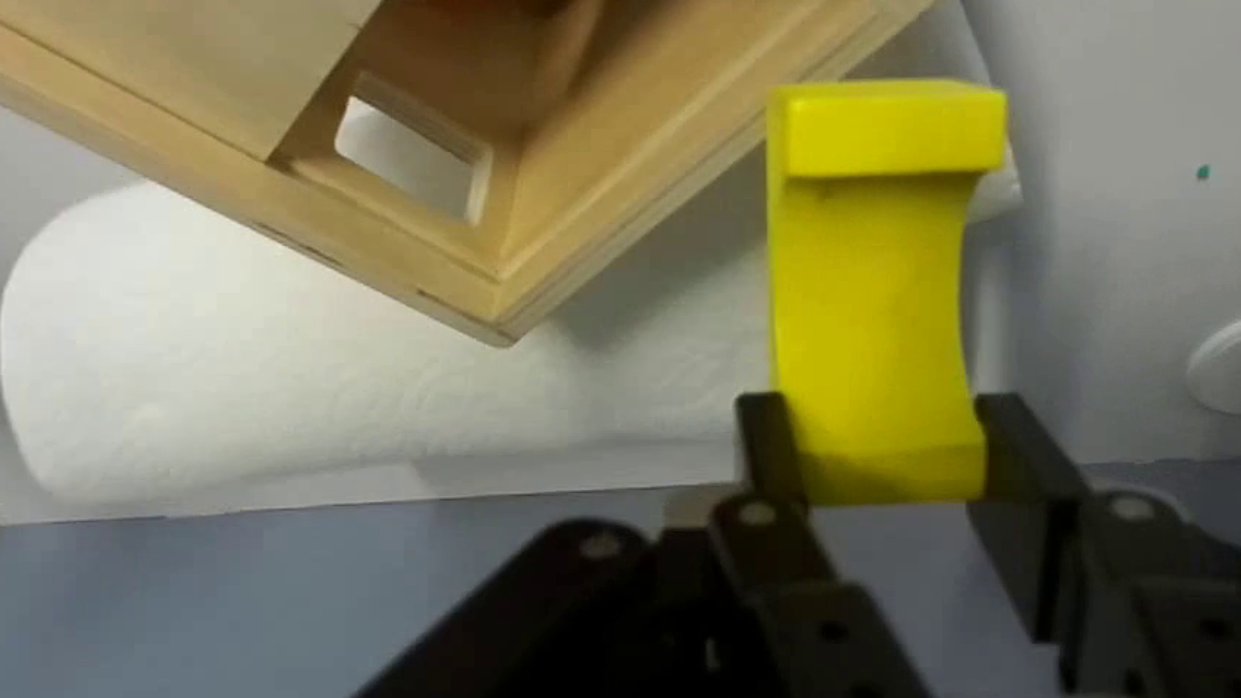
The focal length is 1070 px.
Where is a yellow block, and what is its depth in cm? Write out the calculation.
Pixel: (883, 147)
Edge pixels: (887, 82), (887, 501)
Size in the image = 501 - 82 = 419 px
Actual size ≈ 6.3 cm
Distance from the camera = focal length * actual size / size in the image = 1070 * 6.3 / 419 = 16.1 cm
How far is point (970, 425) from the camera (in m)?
0.167
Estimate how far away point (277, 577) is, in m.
0.592
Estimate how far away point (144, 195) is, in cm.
36.3
